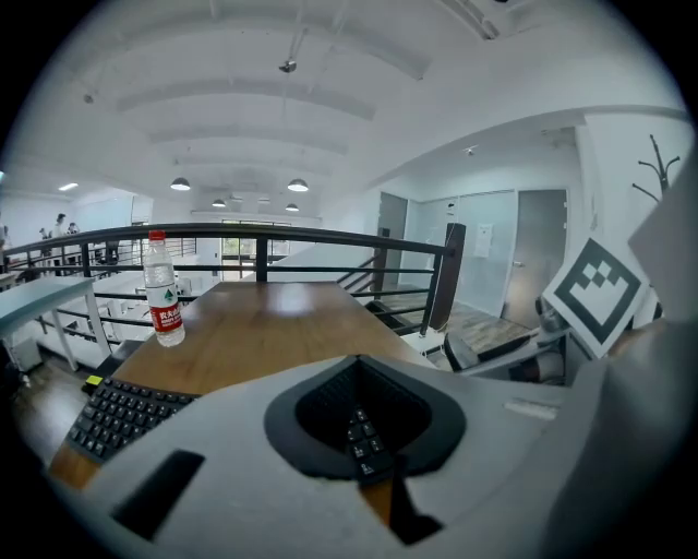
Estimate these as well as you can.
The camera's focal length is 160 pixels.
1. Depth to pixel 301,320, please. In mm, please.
432mm
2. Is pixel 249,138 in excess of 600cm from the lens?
no
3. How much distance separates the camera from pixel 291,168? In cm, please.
426.0cm
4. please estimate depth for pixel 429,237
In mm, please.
3818mm
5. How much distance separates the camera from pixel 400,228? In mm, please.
3987mm
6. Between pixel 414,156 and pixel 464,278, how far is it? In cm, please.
253.6cm
